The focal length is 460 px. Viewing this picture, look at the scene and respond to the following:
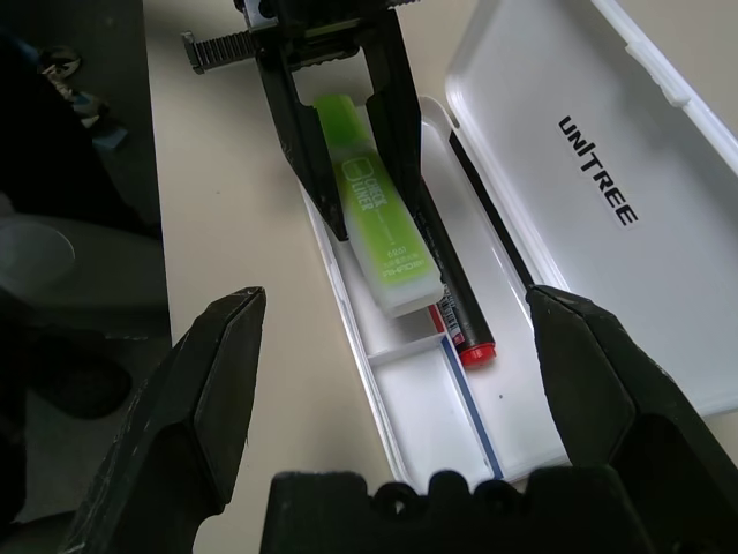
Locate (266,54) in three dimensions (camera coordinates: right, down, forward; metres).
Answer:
(-0.032, -0.076, 0.153)

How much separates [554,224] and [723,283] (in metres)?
0.072

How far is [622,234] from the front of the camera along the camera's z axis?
0.556 feet

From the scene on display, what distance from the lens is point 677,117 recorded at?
139 millimetres

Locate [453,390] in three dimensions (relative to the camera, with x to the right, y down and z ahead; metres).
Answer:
(0.039, 0.048, 0.192)

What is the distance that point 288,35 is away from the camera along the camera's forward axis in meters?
0.153

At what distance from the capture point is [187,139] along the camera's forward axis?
25.2cm

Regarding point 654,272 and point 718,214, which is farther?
point 654,272

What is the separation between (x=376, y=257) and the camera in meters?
0.163

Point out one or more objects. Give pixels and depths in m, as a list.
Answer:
- white pencil case (420, 427): 0.186 m

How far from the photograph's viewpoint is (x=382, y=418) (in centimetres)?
18.3

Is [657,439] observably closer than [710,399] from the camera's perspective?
Yes

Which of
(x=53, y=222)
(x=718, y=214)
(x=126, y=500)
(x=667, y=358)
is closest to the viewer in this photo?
(x=126, y=500)

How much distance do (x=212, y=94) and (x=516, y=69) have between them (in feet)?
0.558

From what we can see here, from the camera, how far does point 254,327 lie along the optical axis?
0.113 metres

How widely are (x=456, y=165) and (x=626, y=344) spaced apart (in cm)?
17.0

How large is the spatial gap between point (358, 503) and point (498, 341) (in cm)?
15.7

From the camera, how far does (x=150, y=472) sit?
69mm
